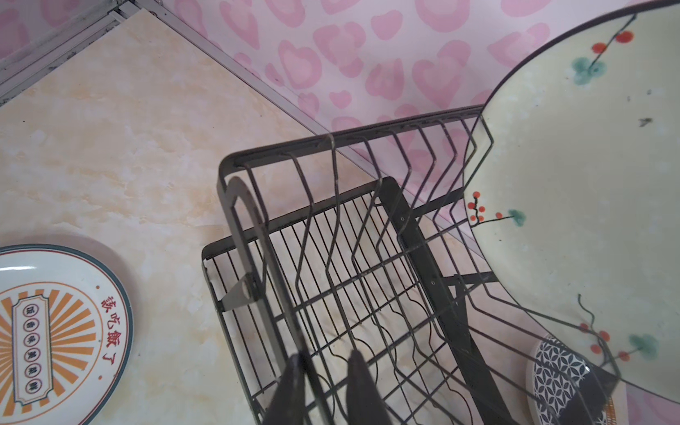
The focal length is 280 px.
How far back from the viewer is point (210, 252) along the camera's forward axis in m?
0.320

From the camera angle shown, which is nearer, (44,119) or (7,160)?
(7,160)

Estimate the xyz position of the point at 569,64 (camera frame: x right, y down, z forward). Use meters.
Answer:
(0.122, -0.074, 0.153)

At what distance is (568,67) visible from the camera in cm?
15.4

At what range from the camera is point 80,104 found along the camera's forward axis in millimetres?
318

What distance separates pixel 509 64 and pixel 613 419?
0.591 metres

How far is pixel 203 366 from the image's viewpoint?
29.8 cm

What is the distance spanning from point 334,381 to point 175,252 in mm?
249

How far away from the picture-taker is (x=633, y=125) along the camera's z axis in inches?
5.74

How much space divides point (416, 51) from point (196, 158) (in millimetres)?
312

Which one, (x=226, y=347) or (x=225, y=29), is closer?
(x=226, y=347)

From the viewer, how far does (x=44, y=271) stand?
0.837ft

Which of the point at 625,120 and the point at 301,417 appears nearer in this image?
the point at 301,417

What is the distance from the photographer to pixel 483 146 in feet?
0.659

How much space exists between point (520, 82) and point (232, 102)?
0.371 meters

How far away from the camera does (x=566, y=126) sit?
0.538ft

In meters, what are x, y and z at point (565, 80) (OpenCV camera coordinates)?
(0.122, -0.067, 0.157)
